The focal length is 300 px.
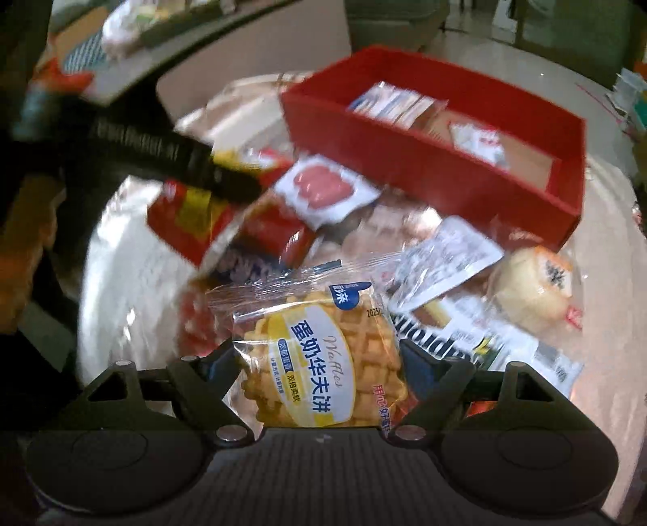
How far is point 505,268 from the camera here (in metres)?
0.169

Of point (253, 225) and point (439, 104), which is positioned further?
point (439, 104)

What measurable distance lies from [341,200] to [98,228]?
310mm

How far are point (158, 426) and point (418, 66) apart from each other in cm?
40.0

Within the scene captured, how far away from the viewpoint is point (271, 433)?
56 millimetres

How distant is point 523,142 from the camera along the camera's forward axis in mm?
272

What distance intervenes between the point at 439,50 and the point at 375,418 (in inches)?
57.97

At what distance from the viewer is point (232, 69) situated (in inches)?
16.06

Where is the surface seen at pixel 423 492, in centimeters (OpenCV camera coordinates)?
(1.7, 3.6, 3.8)

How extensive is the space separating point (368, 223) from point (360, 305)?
0.444 ft

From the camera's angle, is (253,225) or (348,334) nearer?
(348,334)

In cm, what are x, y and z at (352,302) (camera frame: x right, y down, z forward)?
(1.2, 1.2, 12.2)

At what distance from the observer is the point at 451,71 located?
10.54 inches

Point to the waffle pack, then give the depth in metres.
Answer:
(320, 360), 0.112 metres

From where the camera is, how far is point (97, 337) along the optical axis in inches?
9.49

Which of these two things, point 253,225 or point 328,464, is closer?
point 328,464

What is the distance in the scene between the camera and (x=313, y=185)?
0.858ft

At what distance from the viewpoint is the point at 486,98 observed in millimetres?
264
